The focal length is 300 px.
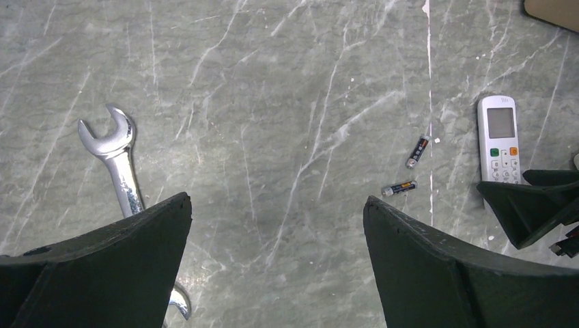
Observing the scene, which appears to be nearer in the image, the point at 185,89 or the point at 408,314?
the point at 408,314

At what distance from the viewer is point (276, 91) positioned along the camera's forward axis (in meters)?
0.32

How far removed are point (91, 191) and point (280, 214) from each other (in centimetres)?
18.7

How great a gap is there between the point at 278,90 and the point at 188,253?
0.634ft

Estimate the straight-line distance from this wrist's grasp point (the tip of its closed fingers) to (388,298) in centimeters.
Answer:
6.7

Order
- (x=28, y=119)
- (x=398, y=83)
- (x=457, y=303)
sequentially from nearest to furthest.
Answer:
(x=457, y=303), (x=28, y=119), (x=398, y=83)

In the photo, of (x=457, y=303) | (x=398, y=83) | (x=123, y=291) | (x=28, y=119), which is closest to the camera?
(x=457, y=303)

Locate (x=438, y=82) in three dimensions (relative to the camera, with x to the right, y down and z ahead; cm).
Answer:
(18.2, -10.2, 35.6)

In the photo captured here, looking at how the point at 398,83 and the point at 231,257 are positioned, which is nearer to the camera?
the point at 231,257

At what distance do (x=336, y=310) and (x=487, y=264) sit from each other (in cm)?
29.3

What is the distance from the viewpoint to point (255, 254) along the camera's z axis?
31.0 cm

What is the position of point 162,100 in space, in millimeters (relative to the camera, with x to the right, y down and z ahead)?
(-127, -66, 295)

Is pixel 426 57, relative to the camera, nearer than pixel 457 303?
No

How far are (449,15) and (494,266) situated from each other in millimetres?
395

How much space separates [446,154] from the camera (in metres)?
0.36

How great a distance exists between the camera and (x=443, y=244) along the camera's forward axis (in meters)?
0.09

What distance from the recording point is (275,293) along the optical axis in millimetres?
313

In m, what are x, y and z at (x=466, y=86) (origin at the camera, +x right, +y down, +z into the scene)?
(0.222, -0.099, 0.364)

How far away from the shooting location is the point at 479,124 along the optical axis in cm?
35.6

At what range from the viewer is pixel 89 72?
0.927 ft

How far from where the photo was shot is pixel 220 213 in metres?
0.30

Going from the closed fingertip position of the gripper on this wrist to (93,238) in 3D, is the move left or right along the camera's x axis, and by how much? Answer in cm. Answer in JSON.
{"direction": "left", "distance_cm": 5.3}

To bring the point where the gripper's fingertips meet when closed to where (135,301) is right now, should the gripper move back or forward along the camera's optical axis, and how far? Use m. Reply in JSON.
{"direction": "back", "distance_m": 0.053}

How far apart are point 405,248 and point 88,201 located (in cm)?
29.5

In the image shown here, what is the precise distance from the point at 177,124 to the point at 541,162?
0.45 meters

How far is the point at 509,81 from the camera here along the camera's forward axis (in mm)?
377

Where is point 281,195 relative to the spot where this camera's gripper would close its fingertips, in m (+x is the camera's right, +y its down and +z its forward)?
(-0.002, 0.015, 0.167)
